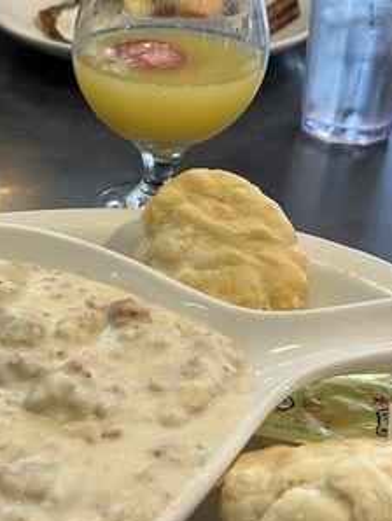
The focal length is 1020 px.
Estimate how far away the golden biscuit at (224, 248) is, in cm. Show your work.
Edges: (142, 209), (309, 292)
Real size ≈ 8.0 cm
Apparent size = √((309 − 142)² + (292 − 209)²) = 186 px
Depth = focal length × real size ÷ apparent size = 1020 × 8.0 ÷ 186 = 43.9 cm
